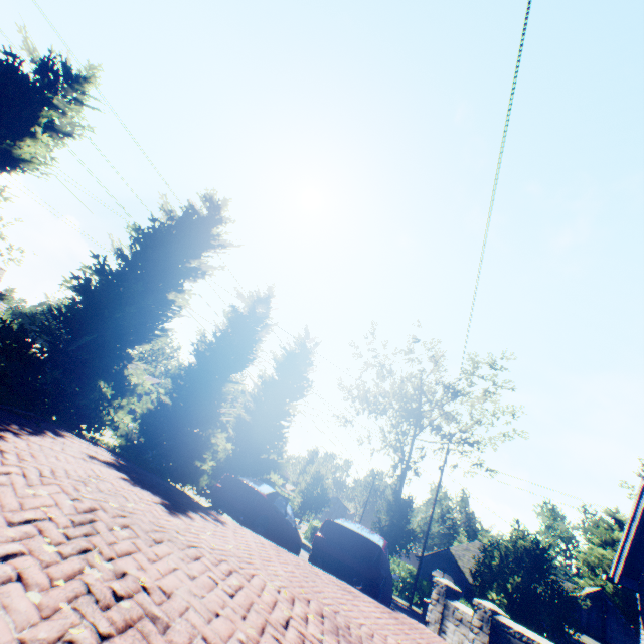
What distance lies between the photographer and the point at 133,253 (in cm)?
1200

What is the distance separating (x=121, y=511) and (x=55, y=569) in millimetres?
1757

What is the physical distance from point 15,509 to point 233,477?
9.05m

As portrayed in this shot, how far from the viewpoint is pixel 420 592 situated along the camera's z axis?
25969 millimetres

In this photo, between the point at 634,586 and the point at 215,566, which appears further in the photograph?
the point at 634,586

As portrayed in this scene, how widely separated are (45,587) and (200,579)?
5.05 ft

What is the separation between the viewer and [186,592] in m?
2.73

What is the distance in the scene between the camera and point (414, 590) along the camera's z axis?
77.3 ft

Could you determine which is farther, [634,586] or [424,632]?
[634,586]

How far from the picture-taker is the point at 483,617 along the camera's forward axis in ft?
19.1

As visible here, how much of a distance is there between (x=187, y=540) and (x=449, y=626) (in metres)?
5.96

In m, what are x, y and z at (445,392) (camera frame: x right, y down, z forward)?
(12.16, 7.00, 31.77)

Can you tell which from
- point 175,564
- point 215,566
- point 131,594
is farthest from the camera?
point 215,566

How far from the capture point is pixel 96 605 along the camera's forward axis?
2012 millimetres

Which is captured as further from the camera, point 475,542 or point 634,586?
point 475,542

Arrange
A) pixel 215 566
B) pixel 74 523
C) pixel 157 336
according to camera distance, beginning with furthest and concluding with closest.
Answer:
pixel 157 336
pixel 215 566
pixel 74 523

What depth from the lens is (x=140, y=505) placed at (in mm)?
4422

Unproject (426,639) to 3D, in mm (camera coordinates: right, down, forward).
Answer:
(1757, 5357, 5434)

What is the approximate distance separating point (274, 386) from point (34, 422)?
13428 millimetres

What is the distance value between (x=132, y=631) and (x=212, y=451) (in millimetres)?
13141

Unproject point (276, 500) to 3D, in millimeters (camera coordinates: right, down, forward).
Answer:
(-1571, 6128, 11047)

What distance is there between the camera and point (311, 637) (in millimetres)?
3115

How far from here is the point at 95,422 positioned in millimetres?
9914
